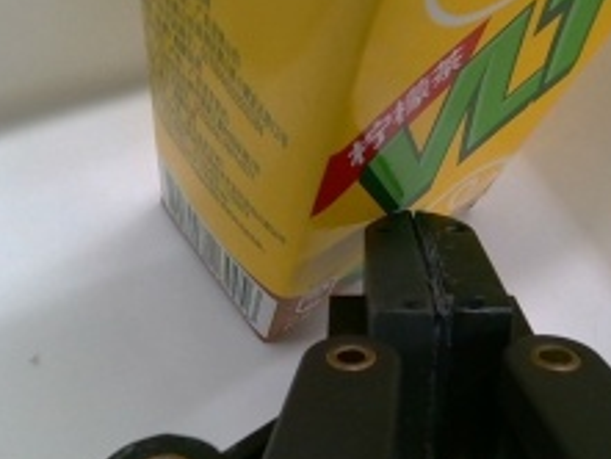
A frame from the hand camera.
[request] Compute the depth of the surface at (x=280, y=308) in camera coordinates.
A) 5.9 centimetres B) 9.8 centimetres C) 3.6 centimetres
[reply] B
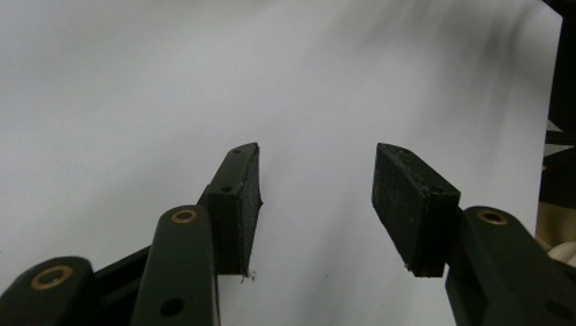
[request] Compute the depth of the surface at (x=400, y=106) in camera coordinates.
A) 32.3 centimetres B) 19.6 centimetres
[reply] B
